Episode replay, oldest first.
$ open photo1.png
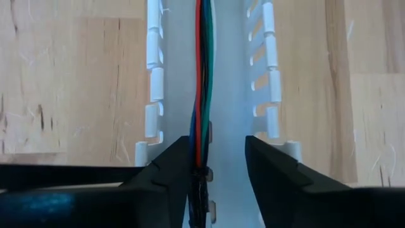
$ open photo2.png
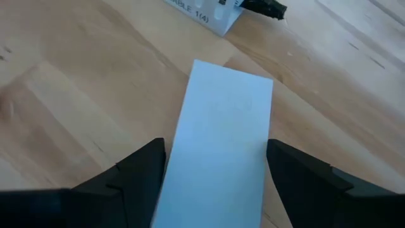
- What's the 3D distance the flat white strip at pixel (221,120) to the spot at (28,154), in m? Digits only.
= 0.100
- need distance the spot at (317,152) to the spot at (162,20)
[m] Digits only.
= 0.132
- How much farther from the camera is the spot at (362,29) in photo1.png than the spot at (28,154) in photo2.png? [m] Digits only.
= 0.036
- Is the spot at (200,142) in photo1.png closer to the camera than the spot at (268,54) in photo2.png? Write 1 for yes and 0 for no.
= 1
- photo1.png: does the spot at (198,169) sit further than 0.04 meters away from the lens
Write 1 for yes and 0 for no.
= 1
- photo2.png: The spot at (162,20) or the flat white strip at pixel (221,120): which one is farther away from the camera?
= spot at (162,20)
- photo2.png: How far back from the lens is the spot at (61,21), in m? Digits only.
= 0.128
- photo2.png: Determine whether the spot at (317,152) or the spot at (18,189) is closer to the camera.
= spot at (18,189)
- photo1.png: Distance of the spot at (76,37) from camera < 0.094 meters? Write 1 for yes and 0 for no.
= 0
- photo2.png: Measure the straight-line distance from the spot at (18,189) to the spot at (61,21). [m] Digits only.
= 0.098
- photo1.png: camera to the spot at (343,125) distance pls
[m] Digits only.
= 0.132
